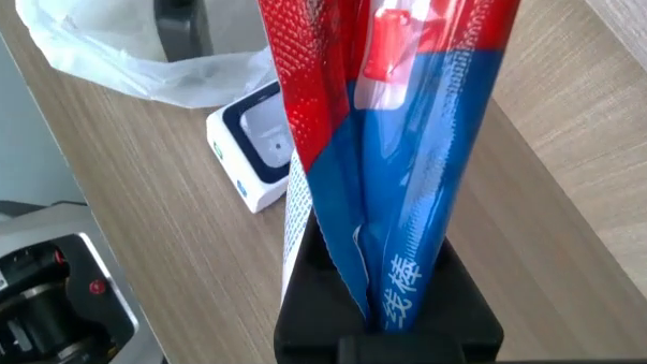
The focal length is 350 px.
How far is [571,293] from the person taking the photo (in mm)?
392

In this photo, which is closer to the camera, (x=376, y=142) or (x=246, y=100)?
(x=376, y=142)

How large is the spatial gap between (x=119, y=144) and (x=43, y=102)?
8.1 centimetres

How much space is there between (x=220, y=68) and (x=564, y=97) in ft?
1.127

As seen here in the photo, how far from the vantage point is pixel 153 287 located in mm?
308

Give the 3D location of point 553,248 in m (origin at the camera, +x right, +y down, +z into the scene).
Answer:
(0.272, 0.079, 0.405)

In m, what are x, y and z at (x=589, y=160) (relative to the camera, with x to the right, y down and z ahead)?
(0.278, -0.022, 0.356)

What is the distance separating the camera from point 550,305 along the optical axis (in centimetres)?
38.2

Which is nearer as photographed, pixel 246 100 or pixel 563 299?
pixel 246 100

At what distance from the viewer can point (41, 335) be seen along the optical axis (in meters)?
0.771

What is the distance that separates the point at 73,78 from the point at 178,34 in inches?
5.17

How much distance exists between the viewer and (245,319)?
314 mm

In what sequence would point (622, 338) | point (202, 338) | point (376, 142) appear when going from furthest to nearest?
point (622, 338), point (202, 338), point (376, 142)

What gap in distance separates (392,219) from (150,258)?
0.995 ft

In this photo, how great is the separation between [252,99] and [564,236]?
1.291ft

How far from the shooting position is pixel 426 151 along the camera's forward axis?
0.060m

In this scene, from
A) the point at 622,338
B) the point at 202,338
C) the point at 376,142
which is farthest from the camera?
the point at 622,338

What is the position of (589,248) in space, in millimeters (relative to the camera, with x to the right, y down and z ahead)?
(314, 79, 403)

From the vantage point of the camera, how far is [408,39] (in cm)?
5.8

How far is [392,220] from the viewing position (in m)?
0.068

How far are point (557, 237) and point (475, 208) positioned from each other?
0.110 meters

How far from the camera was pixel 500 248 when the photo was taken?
1.284 feet

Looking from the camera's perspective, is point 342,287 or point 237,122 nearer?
point 342,287
